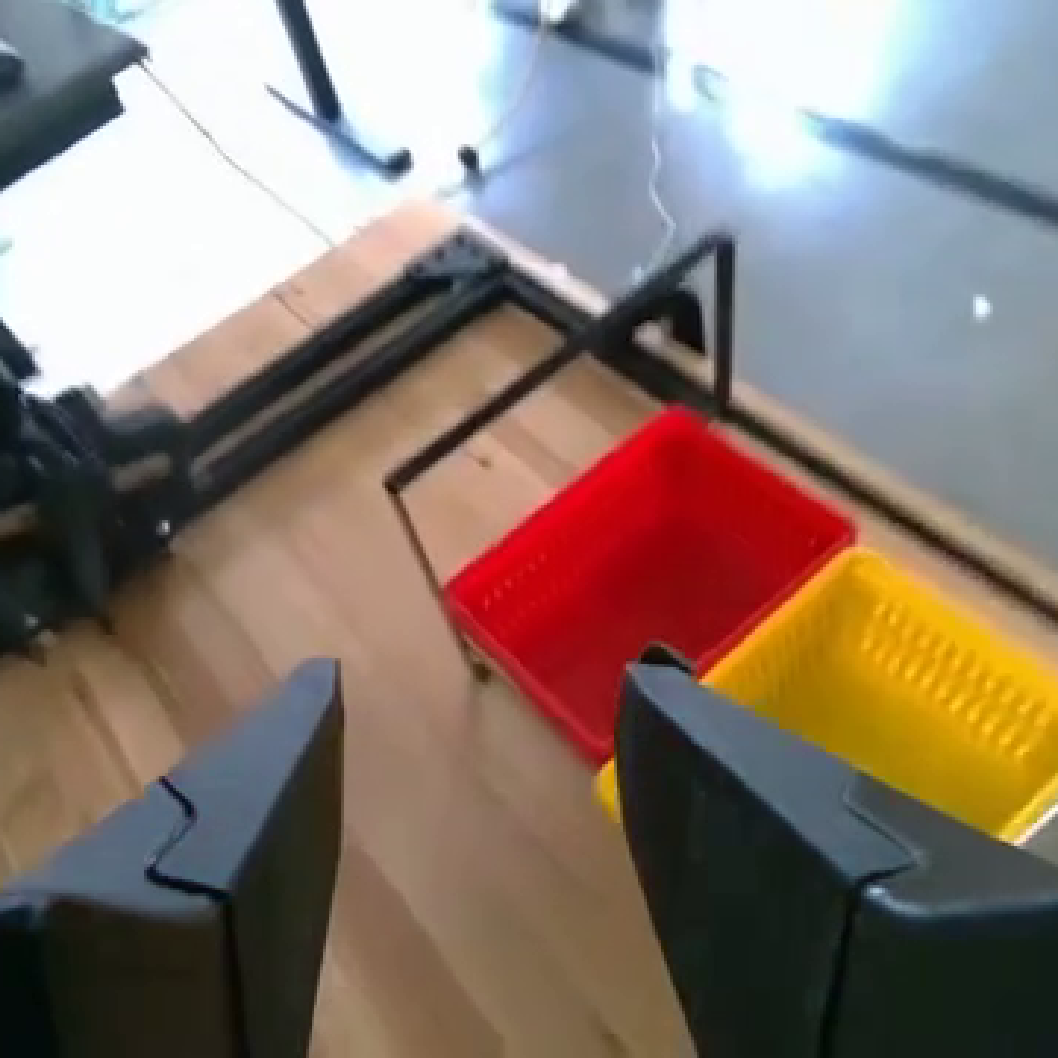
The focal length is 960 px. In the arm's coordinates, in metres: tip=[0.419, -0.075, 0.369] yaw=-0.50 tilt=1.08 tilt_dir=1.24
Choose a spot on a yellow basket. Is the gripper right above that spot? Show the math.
Yellow basket: pixel (880, 674)
Spot straight below the gripper: below the image
Gap right in the image ≈ 0.115 m
Gap up in the image ≈ 0.172 m
Image right, in the arm's axes = (cos(yaw), sin(yaw)) = (cos(-0.50), sin(-0.50)) = (0.878, -0.479)
Image up, in the arm's axes = (-sin(yaw), cos(yaw)) = (0.479, 0.878)
Move = gap right × image right + gap up × image up = 0.115 × (0.878, -0.479) + 0.172 × (0.479, 0.878) = (0.183, 0.096) m
Goal = tip + move = (0.419, -0.075) + (0.183, 0.096) = (0.602, 0.021) m
Length of the move = √(0.183² + 0.096²) = 0.207 m
Lined up (within 0.02 m)? 0.207 ≥ 0.02, so no
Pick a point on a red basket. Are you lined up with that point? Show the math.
Red basket: pixel (662, 553)
Spot straight below the gripper: below the image
Gap right in the image ≈ 0.034 m
Gap up in the image ≈ 0.269 m
Image right, in the arm's axes = (cos(yaw), sin(yaw)) = (cos(-0.50), sin(-0.50)) = (0.878, -0.479)
Image up, in the arm's axes = (-sin(yaw), cos(yaw)) = (0.479, 0.878)
Move = gap right × image right + gap up × image up = 0.034 × (0.878, -0.479) + 0.269 × (0.479, 0.878) = (0.159, 0.220) m
Goal = tip + move = (0.419, -0.075) + (0.159, 0.220) = (0.578, 0.145) m
Length of the move = √(0.159² + 0.220²) = 0.271 m
Lined up (within 0.02 m)? 0.271 ≥ 0.02, so no
